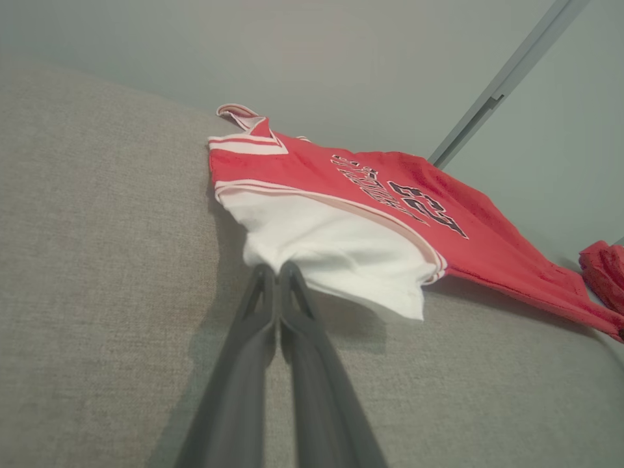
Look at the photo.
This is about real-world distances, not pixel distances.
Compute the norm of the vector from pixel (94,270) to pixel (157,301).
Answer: 31 mm or so.
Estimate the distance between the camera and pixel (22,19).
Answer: Around 428 mm.
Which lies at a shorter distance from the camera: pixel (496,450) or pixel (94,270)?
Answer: It's pixel (94,270).
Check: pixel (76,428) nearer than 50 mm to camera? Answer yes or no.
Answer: no
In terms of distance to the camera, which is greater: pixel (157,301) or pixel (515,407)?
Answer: I'd go with pixel (515,407).
